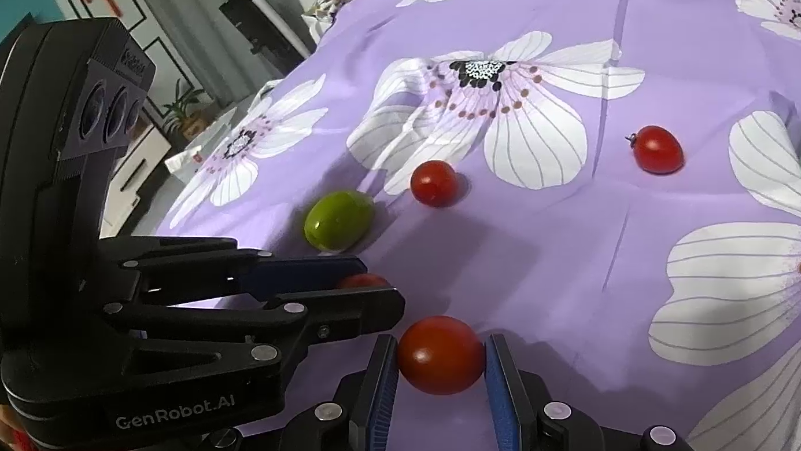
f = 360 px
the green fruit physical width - 4.2 cm.
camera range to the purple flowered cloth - 34.3 cm.
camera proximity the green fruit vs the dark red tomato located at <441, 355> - The dark red tomato.
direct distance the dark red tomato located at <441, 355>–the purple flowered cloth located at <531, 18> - 40.0 cm.
